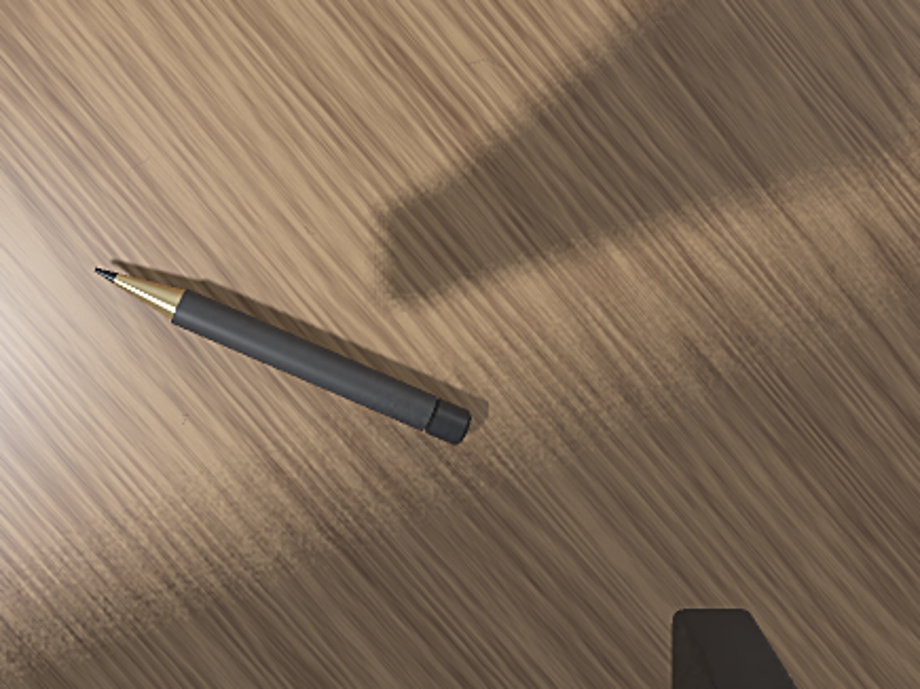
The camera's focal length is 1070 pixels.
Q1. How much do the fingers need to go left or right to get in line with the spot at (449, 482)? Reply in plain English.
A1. Approximately 1.2 inches right.

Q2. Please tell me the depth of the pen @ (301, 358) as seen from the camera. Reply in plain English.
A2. It's roughly 9.3 inches from the lens.

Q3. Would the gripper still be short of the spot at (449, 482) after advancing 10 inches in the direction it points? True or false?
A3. false

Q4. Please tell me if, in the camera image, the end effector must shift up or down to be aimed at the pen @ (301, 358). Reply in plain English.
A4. Direction: up.

